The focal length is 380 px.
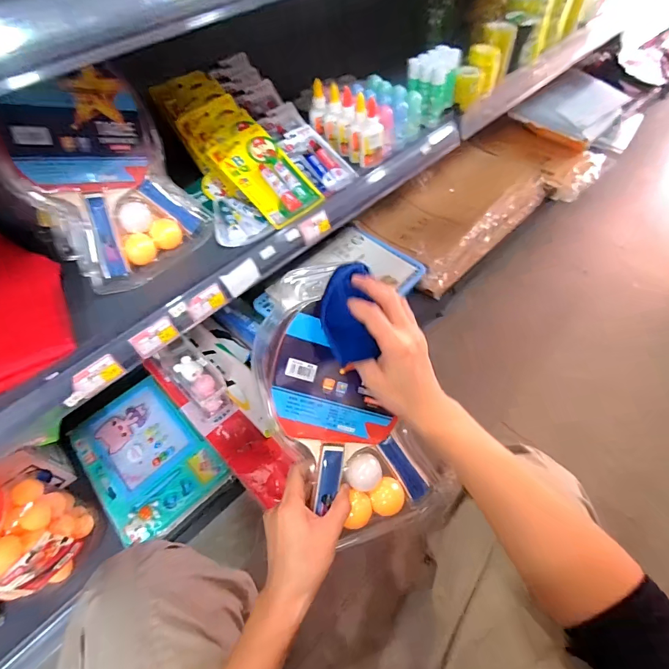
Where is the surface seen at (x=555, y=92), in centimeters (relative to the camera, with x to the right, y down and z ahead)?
(81.9, -89.8, 140.5)

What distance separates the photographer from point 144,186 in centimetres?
49.5

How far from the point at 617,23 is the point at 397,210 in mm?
1309

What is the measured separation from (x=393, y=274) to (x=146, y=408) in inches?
24.36

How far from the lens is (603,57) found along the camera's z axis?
5.062 ft

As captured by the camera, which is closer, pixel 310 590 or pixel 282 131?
pixel 310 590

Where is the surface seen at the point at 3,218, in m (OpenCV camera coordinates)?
(-0.474, -0.167, 0.543)

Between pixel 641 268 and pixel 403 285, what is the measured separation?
0.77 m

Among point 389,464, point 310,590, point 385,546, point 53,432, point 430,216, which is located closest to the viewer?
point 310,590

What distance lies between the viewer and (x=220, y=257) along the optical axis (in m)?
0.53

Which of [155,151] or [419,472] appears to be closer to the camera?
[419,472]

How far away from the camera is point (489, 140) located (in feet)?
4.17

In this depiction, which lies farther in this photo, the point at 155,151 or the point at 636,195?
the point at 636,195

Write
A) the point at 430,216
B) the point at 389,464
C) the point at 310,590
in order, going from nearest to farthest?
1. the point at 310,590
2. the point at 389,464
3. the point at 430,216

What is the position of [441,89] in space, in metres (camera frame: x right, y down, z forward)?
(0.186, -0.423, 0.655)

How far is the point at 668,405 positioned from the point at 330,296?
3.445ft

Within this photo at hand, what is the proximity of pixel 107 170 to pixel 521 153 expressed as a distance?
4.071 feet

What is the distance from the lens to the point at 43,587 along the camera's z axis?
61.0 cm

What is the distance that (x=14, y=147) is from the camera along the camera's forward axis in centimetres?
40.8

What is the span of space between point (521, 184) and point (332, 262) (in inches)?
29.21

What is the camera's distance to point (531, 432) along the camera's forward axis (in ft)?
3.31

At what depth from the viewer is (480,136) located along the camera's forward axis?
1.28m

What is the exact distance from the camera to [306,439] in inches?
15.21
